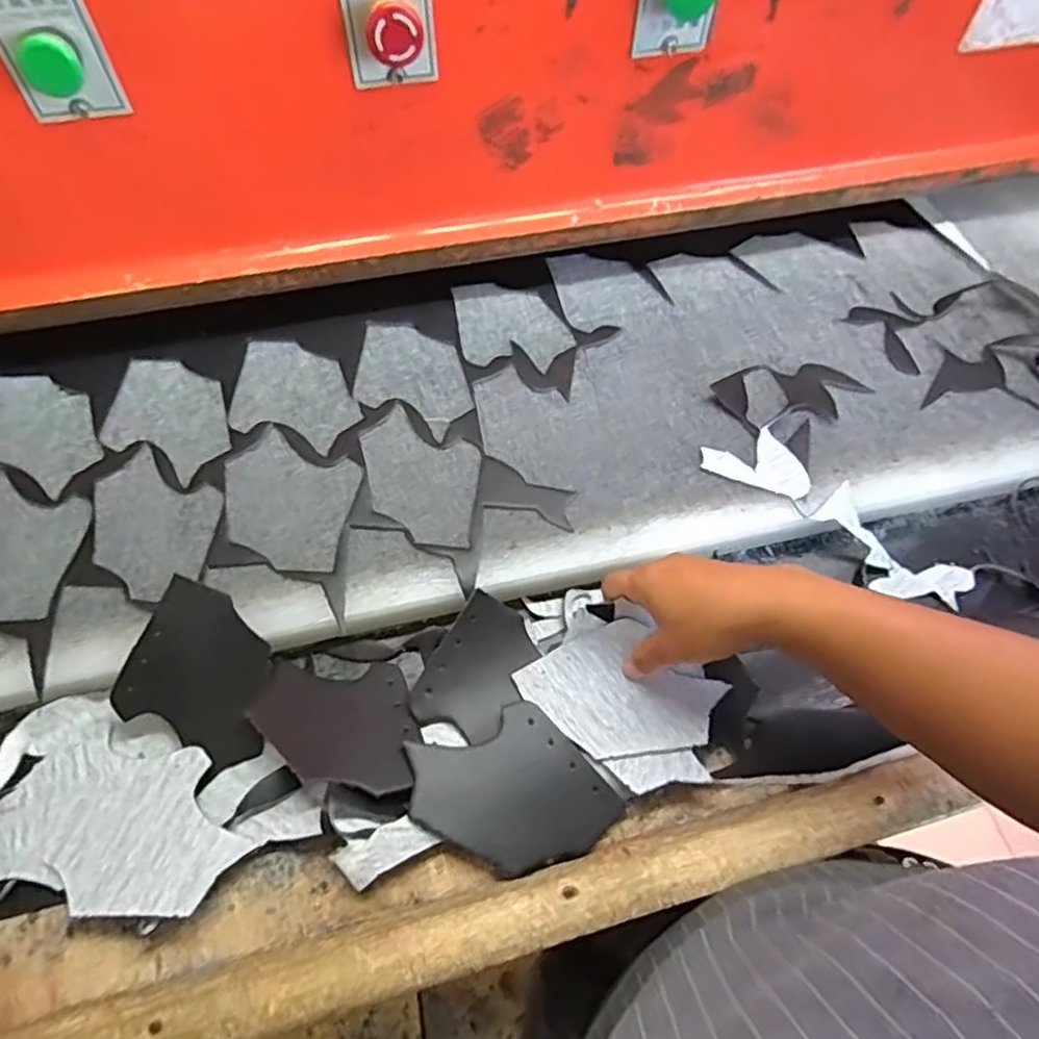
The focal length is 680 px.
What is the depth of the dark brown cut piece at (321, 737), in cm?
47.6
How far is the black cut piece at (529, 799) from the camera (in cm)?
45.0
